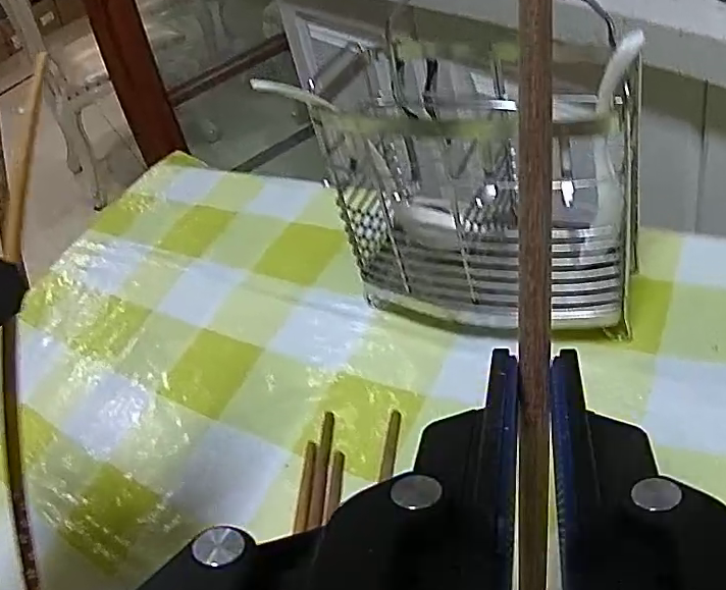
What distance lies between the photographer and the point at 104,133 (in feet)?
8.664

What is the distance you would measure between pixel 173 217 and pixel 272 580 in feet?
1.626

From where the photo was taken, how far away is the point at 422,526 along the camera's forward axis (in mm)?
78

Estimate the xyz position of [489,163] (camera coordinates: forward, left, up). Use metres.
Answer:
(0.262, -0.054, 0.056)

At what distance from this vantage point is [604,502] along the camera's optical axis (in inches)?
3.16

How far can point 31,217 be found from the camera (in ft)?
7.484

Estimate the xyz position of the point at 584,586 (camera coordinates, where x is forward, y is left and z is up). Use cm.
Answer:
(6.9, -2.5, -3.7)

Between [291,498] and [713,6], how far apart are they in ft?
1.473

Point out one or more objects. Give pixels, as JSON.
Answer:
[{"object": "wire-mesh utensil basket", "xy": [495, 198]}, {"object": "darker brown wooden chopstick", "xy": [532, 157]}]

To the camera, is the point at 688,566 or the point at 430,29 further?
the point at 430,29

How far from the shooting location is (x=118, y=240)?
0.532 meters

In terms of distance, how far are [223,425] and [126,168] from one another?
220.4 centimetres

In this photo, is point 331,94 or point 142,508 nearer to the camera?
point 331,94

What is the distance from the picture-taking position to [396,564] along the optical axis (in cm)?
7.2

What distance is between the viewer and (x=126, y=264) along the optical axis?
0.502m

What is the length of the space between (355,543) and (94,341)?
41.8 cm

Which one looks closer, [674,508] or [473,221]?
[674,508]

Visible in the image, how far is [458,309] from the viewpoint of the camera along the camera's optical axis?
33.3 cm
